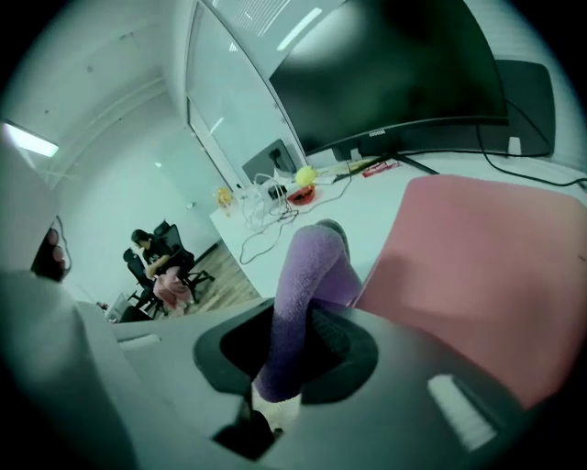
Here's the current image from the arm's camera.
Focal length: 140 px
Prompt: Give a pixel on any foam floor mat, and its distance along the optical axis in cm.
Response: No foam floor mat visible

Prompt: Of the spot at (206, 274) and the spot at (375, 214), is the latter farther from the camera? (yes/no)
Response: No

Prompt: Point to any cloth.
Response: (315, 266)

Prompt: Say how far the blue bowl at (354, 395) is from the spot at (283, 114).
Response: Not in this picture

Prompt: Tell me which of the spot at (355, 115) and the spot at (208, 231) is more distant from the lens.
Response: The spot at (208, 231)

